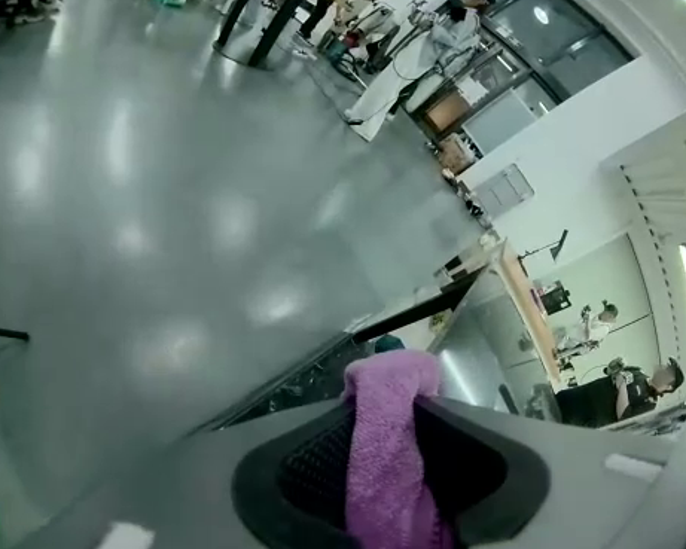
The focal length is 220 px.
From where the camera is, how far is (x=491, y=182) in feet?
10.246

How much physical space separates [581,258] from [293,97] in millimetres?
4494

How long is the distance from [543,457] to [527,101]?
4913 millimetres

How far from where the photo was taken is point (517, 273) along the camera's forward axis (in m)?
1.359

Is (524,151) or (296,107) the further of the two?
(524,151)

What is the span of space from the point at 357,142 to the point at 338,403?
2087mm

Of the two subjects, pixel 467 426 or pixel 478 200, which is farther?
pixel 478 200

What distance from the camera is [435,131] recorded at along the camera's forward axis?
147.28 inches

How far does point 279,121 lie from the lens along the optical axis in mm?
1294

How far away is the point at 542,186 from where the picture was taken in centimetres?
261.1

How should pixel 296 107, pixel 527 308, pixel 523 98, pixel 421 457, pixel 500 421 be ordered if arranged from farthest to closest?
pixel 523 98
pixel 296 107
pixel 527 308
pixel 421 457
pixel 500 421

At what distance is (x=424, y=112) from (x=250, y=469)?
203.74 inches

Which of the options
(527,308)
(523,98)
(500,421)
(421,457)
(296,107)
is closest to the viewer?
(500,421)

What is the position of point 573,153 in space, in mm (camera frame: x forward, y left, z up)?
(2134, -3383, 1951)

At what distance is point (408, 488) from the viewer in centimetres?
7.9

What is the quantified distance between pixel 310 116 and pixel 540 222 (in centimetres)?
366.2

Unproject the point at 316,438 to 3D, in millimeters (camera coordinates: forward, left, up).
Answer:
(73, 12, -61)

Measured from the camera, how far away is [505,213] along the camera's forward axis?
3.116 m

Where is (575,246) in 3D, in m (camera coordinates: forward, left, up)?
(2.501, -3.711, 0.535)

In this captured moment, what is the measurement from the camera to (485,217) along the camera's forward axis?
3.286 meters

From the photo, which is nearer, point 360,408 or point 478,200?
point 360,408

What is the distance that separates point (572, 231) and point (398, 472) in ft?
14.433

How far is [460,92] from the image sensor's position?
3.202m
